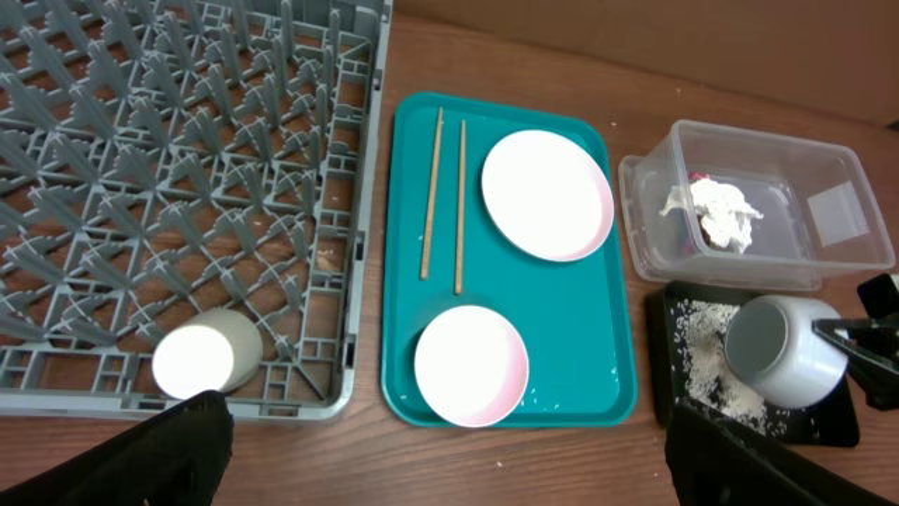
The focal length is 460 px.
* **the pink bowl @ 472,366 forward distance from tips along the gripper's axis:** 30.9 cm
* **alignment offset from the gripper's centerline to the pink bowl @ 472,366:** 2.3 cm right; 24.5 cm down
